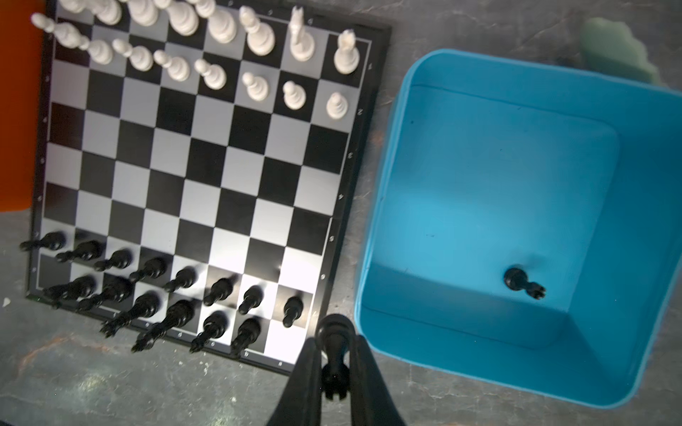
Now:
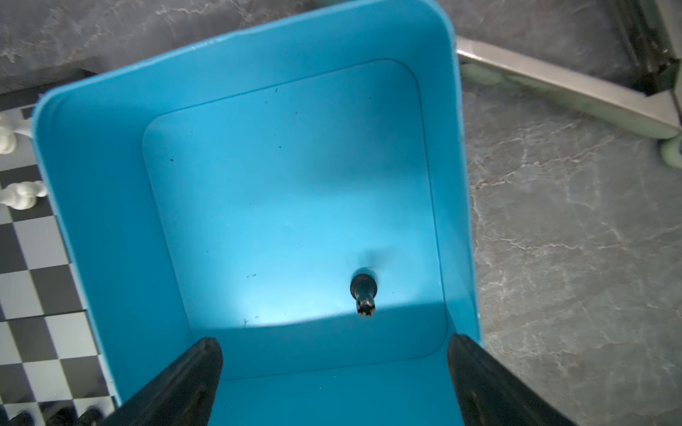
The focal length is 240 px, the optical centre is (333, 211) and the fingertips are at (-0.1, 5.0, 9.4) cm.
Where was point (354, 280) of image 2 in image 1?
[510, 271]
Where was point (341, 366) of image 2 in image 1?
[463, 332]
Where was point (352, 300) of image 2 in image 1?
[501, 284]
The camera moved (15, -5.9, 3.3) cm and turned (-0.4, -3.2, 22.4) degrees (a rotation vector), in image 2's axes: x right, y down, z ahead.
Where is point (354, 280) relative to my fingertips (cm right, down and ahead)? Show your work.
Same point in image 1: (510, 271)
Lens distortion: small
With the camera's turn undone = (510, 271) rotated by (0.4, 3.2, -22.4) degrees = (541, 194)
Disparity in x = 541 - 354 = 187 px
Pixels from centre = 541 - 333 = 208 px
Depth = (focal length * move right - pixels from centre * move ahead) / disparity = (240 * 15 - 208 * 3.3) / 187 = (3600 - 686.4) / 187 = 2913.6 / 187 = 15.6 cm
Right of the camera ~ 1.4 cm
Down from the camera ~ 4.2 cm
Offset = (right, down, depth) - fingertips = (1.4, 4.2, 15.6) - (-0.1, 5.0, 9.4) = (1.5, -0.8, 6.2) cm
Would the fingertips close on that exact spot? no
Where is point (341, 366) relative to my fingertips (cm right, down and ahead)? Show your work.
Same point in image 1: (463, 332)
Lens distortion: small
With the camera's turn undone = (463, 332) rotated by (0.4, 3.2, -22.4) degrees = (518, 271)
Disparity in x = 518 - 341 = 177 px
Pixels from centre = 518 - 333 = 185 px
Depth = (focal length * move right - pixels from centre * move ahead) / disparity = (240 * 15 - 185 * 3.3) / 177 = (3600 - 610.5) / 177 = 2989.5 / 177 = 16.9 cm
Right of the camera ~ 0.6 cm
Down from the camera ~ 10.3 cm
Offset = (right, down, depth) - fingertips = (0.6, 10.3, 16.9) - (-0.1, 5.0, 9.4) = (0.7, 5.3, 7.5) cm
Would the fingertips close on that exact spot? no
